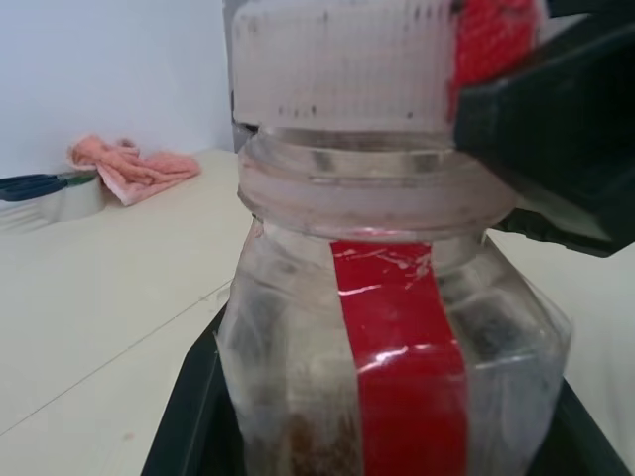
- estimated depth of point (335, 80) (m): 0.060
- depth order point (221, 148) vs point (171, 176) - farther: point (221, 148)
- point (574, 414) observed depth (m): 0.064
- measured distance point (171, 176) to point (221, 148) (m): 0.238
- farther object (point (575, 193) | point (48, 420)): point (48, 420)
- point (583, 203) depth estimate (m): 0.064
